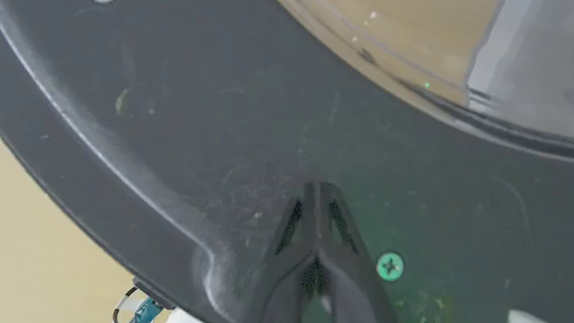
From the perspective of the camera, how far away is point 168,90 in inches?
4.83

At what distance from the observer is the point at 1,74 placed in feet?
0.378

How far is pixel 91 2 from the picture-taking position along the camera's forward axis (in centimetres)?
11.9

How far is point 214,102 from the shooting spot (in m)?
0.126

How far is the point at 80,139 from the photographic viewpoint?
4.66 inches

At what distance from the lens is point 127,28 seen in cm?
12.1

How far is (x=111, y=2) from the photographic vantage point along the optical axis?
0.121 meters

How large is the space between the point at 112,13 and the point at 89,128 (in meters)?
0.036

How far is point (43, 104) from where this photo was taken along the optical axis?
4.57 inches

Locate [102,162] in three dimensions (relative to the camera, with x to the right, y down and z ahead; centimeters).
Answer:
(-5.6, 0.0, 12.0)

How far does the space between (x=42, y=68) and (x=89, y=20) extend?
20mm

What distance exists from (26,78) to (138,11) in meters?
0.038

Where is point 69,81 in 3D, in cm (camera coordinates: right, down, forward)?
(-6.3, -2.3, 11.6)
